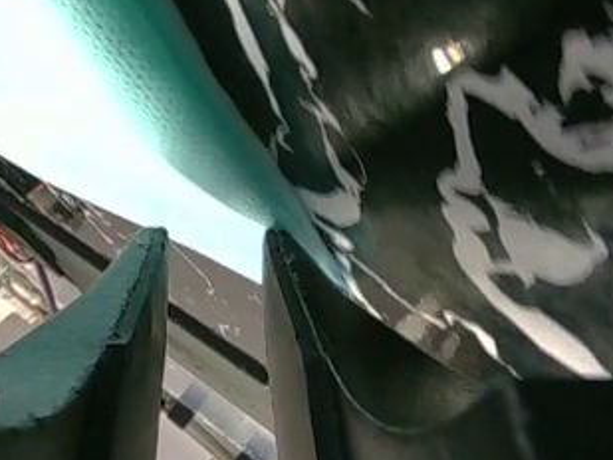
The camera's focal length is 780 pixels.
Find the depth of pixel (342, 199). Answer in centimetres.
13.7 cm

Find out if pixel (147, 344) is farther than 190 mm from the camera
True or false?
False

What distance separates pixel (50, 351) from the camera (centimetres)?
8.6 cm

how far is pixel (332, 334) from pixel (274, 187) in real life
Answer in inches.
2.1 in

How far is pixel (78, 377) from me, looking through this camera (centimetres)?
7.8 cm

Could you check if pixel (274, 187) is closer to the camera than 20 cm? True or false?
True

